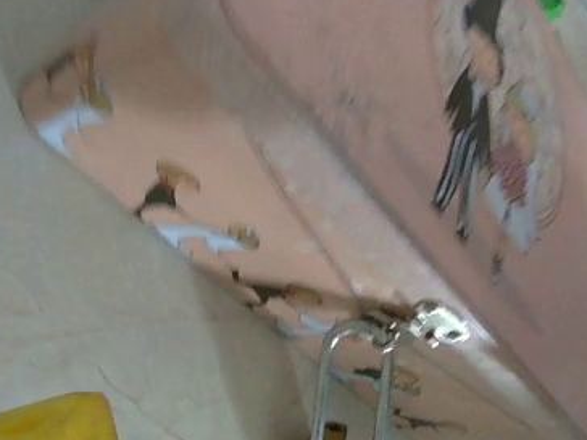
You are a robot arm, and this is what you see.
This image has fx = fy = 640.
How far into the scene is the point at (x=399, y=136), counting from the camera in metres? Answer in a sentence.
By my estimate, the point at (x=399, y=136) is 0.175 m from the camera.

Checking: how far is the point at (x=263, y=120) from my camera right now in metres? Tell me briefly.
The depth of the point at (x=263, y=120) is 0.146 m.

Depth-wise, which is further back, the point at (x=549, y=26) or the point at (x=245, y=99)? Answer in a sentence.
In this photo, of the point at (x=549, y=26) and the point at (x=245, y=99), the more distant one is the point at (x=549, y=26).

please estimate depth for the point at (x=283, y=302)
Measure in metres. Tell me briefly.
The point at (x=283, y=302) sits 0.224 m from the camera.

Say how far the point at (x=478, y=271) is from the point at (x=399, y=136). Measure in metres. Answer in a sentence.
A straight line from the point at (x=478, y=271) to the point at (x=399, y=136) would be 0.053 m long.

Tell me how far into the scene the point at (x=478, y=271) sits, measured from the camera. Measure in metres. Answer in a sentence.
The estimated depth of the point at (x=478, y=271) from the camera is 0.195 m.

